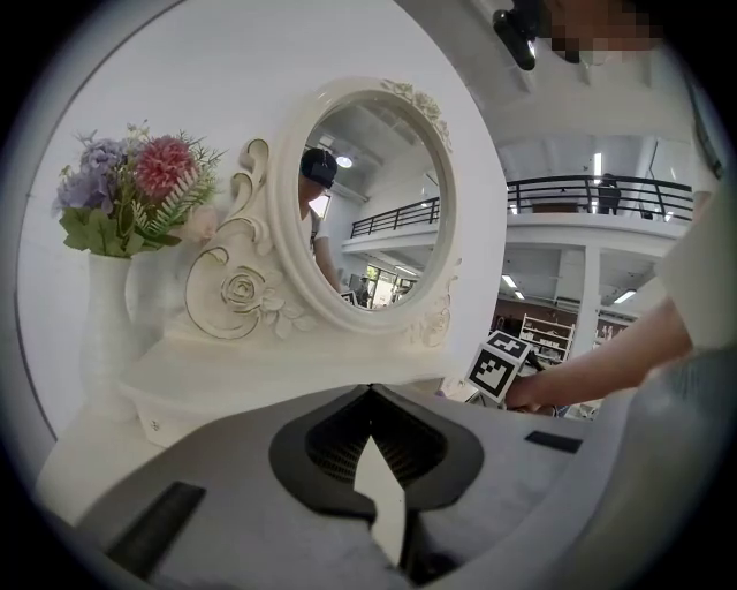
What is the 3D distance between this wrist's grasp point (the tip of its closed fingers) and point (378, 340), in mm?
298

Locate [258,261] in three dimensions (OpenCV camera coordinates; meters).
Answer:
(-0.168, -0.053, 0.235)

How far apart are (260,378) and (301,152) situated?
1.129ft

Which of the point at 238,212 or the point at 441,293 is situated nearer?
the point at 238,212

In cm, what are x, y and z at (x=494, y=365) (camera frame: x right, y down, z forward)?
(17.2, 9.7, 19.9)

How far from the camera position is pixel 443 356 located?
1.744 ft

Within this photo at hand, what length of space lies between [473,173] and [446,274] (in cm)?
50.1

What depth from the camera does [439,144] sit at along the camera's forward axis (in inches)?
16.81

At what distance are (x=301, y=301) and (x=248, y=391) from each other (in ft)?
0.527

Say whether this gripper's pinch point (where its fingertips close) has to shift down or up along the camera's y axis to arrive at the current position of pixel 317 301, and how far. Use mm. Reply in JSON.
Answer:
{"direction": "up", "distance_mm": 44}

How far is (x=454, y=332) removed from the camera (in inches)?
24.25

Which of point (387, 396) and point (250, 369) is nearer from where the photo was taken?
point (387, 396)

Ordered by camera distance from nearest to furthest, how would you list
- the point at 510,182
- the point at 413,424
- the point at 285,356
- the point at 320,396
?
the point at 413,424 < the point at 320,396 < the point at 285,356 < the point at 510,182

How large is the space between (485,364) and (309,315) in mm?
291

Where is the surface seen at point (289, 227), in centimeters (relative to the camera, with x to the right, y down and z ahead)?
(-12.1, -10.4, 24.0)

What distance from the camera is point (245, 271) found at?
0.715 ft

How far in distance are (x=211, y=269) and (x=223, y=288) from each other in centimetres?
3.6

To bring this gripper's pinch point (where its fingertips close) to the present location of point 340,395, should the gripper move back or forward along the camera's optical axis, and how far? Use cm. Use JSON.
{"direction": "back", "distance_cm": 2.0}

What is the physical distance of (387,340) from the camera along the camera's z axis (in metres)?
0.421

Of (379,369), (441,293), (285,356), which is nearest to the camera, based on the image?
(285,356)

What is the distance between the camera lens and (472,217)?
59.0 centimetres

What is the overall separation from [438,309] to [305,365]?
1.356 ft

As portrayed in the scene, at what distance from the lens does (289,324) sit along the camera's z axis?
0.279 m

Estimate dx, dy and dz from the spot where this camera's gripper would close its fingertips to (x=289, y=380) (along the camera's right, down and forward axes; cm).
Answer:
(-11.9, 6.6, 10.6)

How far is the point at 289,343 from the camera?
0.929 feet

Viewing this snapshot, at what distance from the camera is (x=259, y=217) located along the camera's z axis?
0.722ft

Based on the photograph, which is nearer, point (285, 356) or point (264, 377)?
point (264, 377)
